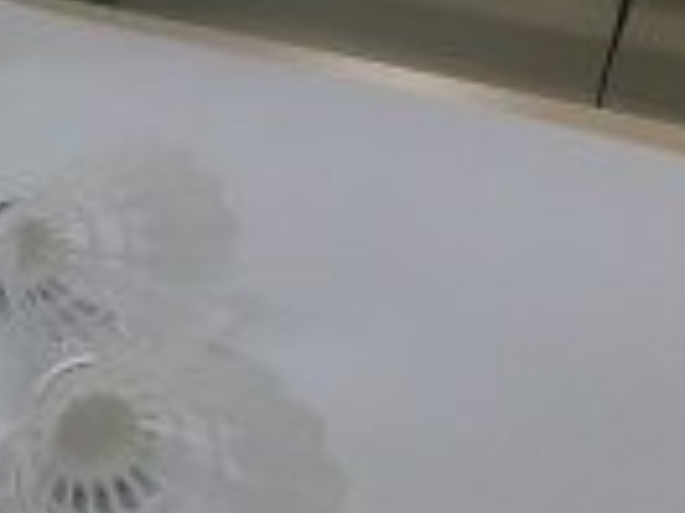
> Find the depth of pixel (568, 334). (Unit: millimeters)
approx. 320 millimeters
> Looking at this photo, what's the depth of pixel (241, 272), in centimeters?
approx. 33.8 centimeters
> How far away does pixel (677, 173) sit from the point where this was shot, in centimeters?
approx. 44.1 centimeters
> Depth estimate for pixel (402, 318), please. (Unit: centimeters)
approx. 31.9 centimeters
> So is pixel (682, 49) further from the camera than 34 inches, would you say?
yes
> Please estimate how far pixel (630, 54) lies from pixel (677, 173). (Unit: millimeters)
approx. 1203 millimeters
